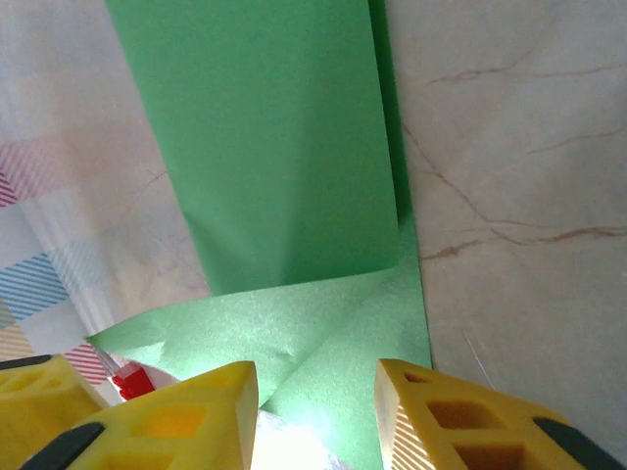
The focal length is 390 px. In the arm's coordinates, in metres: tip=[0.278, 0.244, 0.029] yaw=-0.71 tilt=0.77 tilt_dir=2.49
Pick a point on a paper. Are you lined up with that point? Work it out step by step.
Paper: pixel (265, 146)
Where the gripper would land, going straight down: (362, 341)
Error right in the picture ≈ -0.032 m
Error up in the picture ≈ 0.049 m
Picture right, in the arm's axes = (cos(yaw), sin(yaw)) = (cos(-0.71), sin(-0.71)) = (0.758, -0.652)
Picture up, in the arm's axes = (-sin(yaw), cos(yaw)) = (0.652, 0.758)
Move = error right * picture right + error up * picture up = -0.032 * (0.758, -0.652) + 0.049 * (0.652, 0.758) = (0.008, 0.058) m
Target = tip + move = (0.278, 0.244) + (0.008, 0.058) = (0.286, 0.302) m
Distance to move = sqrt(0.008^2 + 0.058^2) = 0.059 m
Lined up (within 0.02 m)? 0.059 >= 0.02, so no
